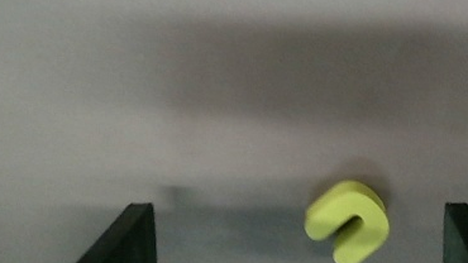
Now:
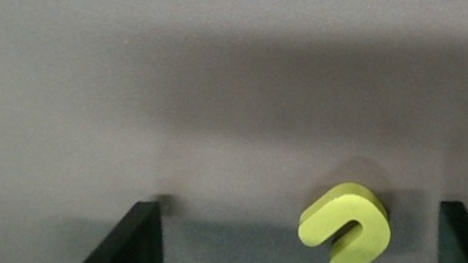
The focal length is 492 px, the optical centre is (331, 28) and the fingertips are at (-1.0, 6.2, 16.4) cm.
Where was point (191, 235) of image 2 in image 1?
[195, 221]
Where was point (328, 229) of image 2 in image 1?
[332, 224]
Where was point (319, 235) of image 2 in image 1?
[324, 230]
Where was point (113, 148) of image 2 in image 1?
[113, 138]
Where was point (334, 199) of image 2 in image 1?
[337, 196]
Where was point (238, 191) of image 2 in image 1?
[242, 183]
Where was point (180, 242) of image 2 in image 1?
[183, 226]
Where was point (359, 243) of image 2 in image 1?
[361, 236]
